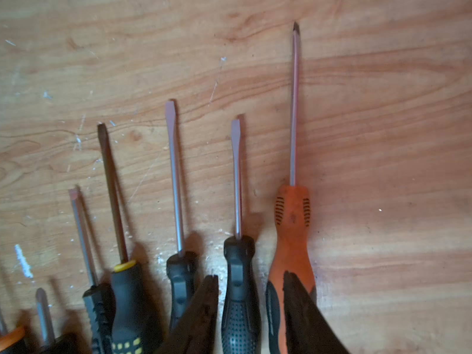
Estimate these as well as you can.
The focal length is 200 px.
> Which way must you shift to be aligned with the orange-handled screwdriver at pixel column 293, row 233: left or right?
right
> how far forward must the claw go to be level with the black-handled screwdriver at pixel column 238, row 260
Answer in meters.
roughly 0.024 metres
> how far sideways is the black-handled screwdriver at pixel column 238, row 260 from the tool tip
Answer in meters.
left 0.009 metres
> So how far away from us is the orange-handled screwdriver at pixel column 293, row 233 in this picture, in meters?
roughly 0.116 metres
